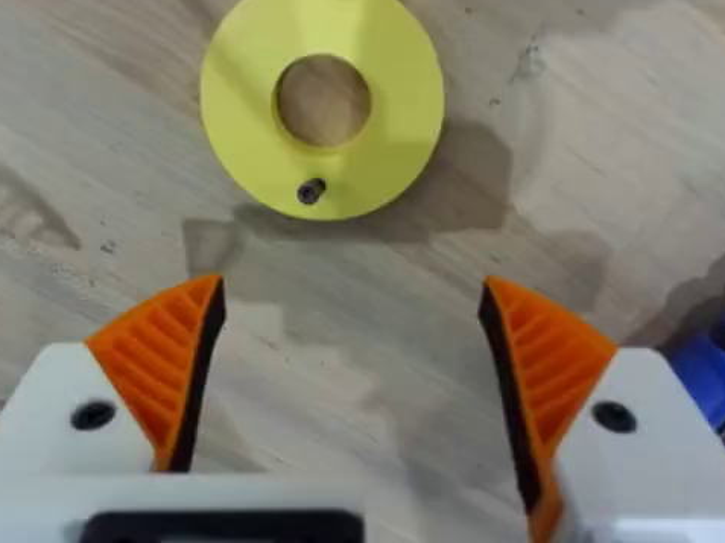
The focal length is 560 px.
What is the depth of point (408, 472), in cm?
30.2
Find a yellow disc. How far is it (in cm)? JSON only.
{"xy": [278, 28], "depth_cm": 19.0}
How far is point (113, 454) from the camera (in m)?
0.13
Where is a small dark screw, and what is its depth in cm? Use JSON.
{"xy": [312, 187], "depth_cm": 20.2}
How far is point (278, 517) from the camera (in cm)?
11.1
